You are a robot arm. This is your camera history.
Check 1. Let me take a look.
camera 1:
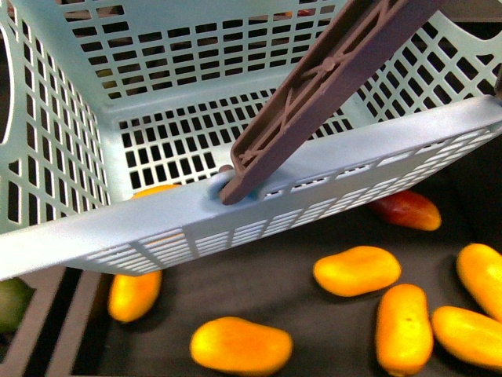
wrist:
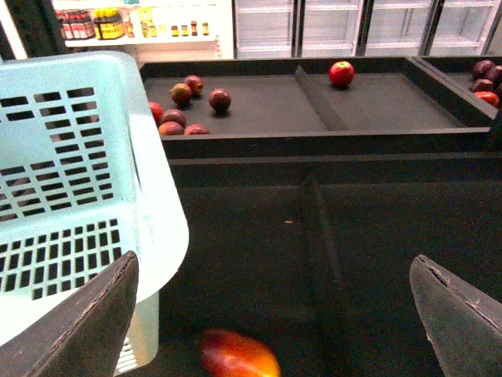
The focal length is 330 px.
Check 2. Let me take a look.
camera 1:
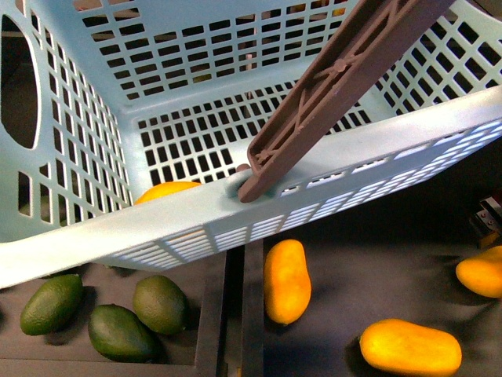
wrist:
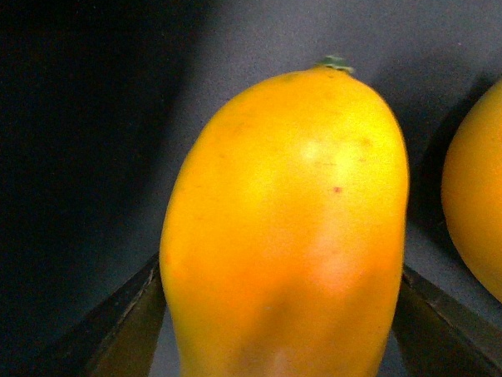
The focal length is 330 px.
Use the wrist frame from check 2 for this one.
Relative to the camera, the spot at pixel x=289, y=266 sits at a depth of 7 cm.
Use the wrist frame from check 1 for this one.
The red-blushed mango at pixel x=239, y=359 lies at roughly 42 cm from the camera.
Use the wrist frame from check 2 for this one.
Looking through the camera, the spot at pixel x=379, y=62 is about 11 cm away.
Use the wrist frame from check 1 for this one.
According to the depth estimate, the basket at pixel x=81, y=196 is 41 cm from the camera.
